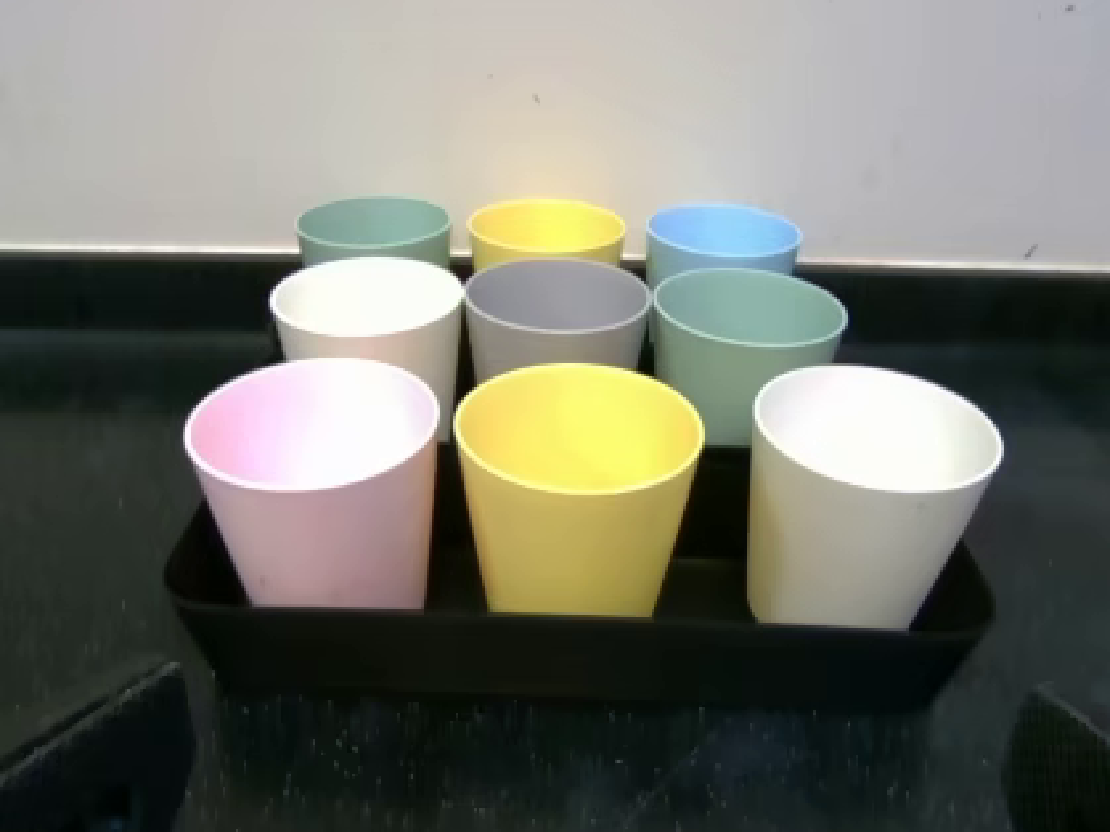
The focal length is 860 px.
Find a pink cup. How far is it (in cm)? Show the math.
Position in the image: (311, 435)
Edge pixels: (308, 606), (314, 360)
Size in pixels = √((314 - 308)² + (606 - 360)²) = 246 px
Real size ≈ 7.9 cm
Distance = focal length · real size / size in pixels = 860 · 7.9 / 246 = 27.6 cm
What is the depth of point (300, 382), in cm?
27.5
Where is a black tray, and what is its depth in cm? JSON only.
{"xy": [698, 655], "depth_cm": 25.9}
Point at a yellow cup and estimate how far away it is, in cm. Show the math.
Position in the image: (576, 433)
Edge pixels: (570, 614), (581, 365)
Size in pixels = √((581 - 570)² + (614 - 365)²) = 249 px
Real size ≈ 8.2 cm
Distance = focal length · real size / size in pixels = 860 · 8.2 / 249 = 28.3 cm
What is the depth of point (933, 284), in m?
0.48
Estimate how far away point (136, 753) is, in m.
0.09
